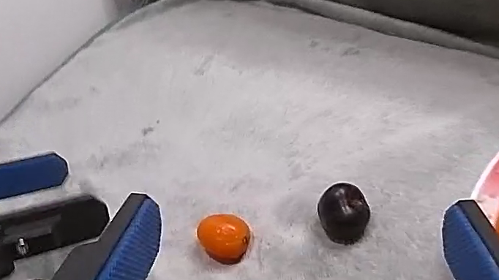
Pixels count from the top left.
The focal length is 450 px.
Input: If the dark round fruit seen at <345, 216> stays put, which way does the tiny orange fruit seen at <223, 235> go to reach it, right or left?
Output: right
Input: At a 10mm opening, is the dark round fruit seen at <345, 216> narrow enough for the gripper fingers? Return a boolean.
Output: False
